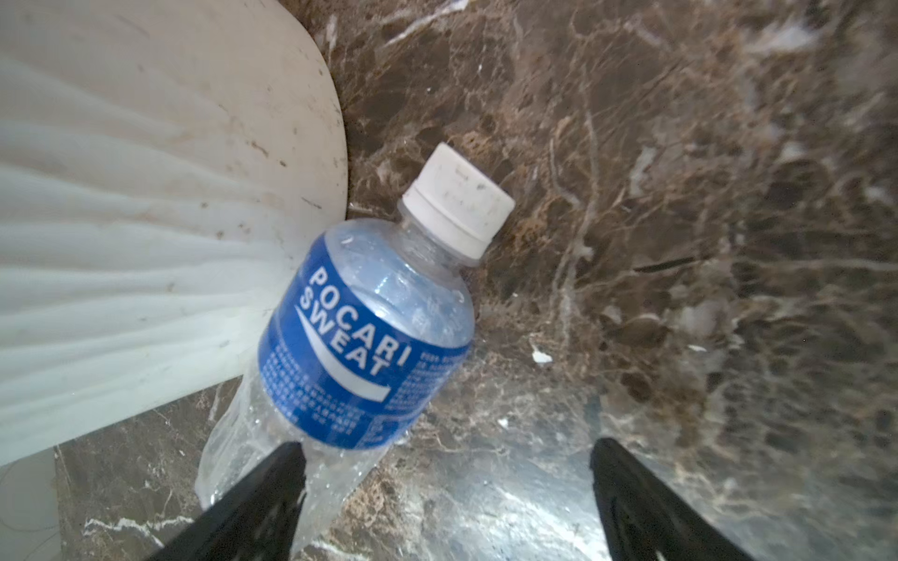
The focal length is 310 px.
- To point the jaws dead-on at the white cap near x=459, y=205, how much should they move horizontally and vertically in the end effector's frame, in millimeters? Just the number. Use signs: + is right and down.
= 4, -65
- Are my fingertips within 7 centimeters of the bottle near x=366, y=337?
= yes
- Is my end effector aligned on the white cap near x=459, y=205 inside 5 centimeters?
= no
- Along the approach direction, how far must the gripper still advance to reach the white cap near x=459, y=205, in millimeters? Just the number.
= 24
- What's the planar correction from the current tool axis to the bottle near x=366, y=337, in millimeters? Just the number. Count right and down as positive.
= -21, -37
